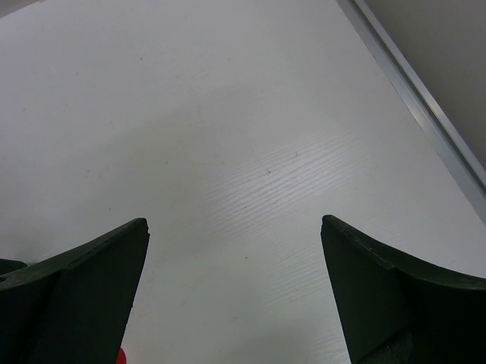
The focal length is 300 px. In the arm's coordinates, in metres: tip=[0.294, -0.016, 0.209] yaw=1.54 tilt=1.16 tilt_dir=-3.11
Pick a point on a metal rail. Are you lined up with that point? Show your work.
Metal rail: pixel (425, 114)
Going straight down, the gripper lands at: (263, 249)
Gap right in the image: about 0.196 m
Gap up in the image: about 0.153 m
Image right, in the arm's axes = (cos(yaw), sin(yaw)) = (cos(1.54), sin(1.54)) = (0.031, 1.000)
Image up, in the arm's axes = (-sin(yaw), cos(yaw)) = (-1.000, 0.031)
Move = gap right * image right + gap up * image up = 0.196 * (0.031, 1.000) + 0.153 * (-1.000, 0.031) = (-0.147, 0.201) m
Target = tip + move = (0.294, -0.016) + (-0.147, 0.201) = (0.147, 0.185) m
Length of the move = sqrt((-0.147)^2 + 0.201^2) = 0.249 m
Lined up (within 0.02 m)? 0.249 >= 0.02, so no
